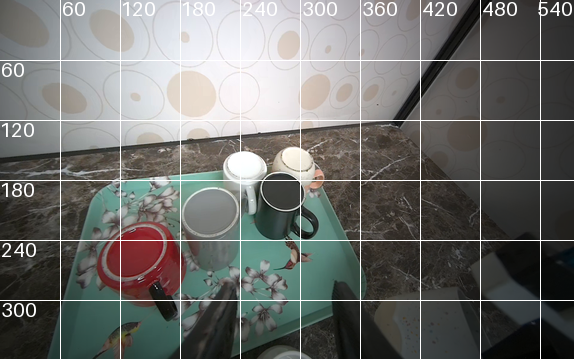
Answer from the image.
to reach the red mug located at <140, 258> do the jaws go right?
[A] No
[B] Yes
[A]
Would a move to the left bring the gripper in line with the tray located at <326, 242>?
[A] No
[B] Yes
[A]
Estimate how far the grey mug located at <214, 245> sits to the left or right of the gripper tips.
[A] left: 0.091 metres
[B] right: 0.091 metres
[A]
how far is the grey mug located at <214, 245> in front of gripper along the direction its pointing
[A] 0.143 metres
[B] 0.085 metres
[A]
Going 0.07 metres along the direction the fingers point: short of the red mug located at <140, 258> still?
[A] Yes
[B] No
[A]
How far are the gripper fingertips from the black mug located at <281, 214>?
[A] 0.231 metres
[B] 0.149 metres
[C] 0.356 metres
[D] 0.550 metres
[A]
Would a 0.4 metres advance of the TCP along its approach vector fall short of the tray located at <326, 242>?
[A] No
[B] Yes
[A]
